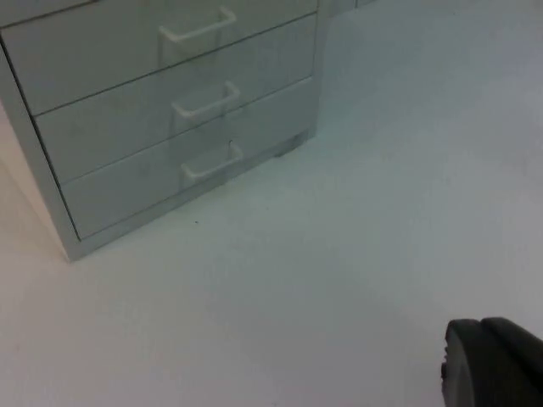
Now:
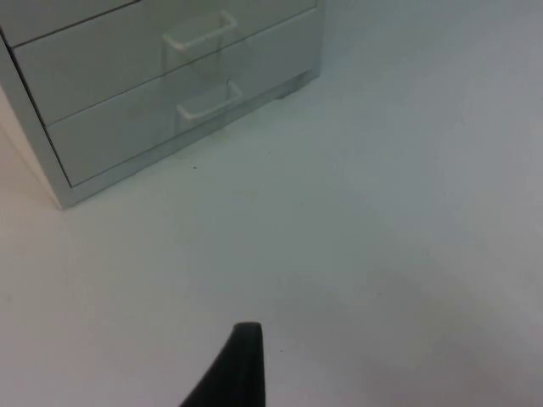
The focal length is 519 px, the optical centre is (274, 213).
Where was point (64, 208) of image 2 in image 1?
[72, 260]
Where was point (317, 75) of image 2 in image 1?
[314, 135]
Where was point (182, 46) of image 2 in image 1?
[189, 113]
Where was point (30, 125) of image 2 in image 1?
[45, 184]
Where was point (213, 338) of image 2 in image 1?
[211, 390]
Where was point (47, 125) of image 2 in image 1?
[61, 184]
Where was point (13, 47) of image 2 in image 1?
[35, 116]
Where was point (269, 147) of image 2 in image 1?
[267, 203]
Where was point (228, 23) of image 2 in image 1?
[232, 93]
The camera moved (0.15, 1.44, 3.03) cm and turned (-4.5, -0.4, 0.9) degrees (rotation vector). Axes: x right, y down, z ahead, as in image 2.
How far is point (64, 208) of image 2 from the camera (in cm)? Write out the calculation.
In image 1: (72, 260)
Lens distortion: small
Corrected for the turn = (72, 260) rotated by (4.5, 0.4, -0.9) degrees = (77, 222)
Shift in y = 222 - 208 = 14 px
Pixels from centre = 222 - 213 = 9 px
Depth = (focal length * move down - pixels from centre * move ahead) / shift = (519 * 1.44 - 9 * 3.03) / 14 = (747.36 - 27.27) / 14 = 720.09 / 14 = 51.4 cm
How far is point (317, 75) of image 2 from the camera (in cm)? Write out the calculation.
In image 1: (314, 135)
Lens distortion: small
Corrected for the turn = (314, 135) rotated by (4.5, 0.4, -0.9) degrees = (317, 92)
Shift in y = 92 - 75 = 17 px
Pixels from centre = 92 - 213 = -121 px
Depth = (focal length * move down - pixels from centre * move ahead) / shift = (519 * 1.44 - (-121) * 3.03) / 17 = (747.36 - (-366.63)) / 17 = 1113.99 / 17 = 65.5 cm
